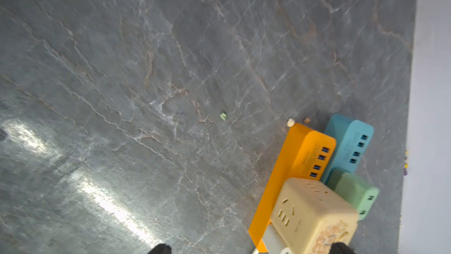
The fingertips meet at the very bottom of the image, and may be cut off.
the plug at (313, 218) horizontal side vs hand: right
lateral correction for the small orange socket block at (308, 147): right
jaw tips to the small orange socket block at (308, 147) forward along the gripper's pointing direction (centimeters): 11
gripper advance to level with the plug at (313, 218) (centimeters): 5
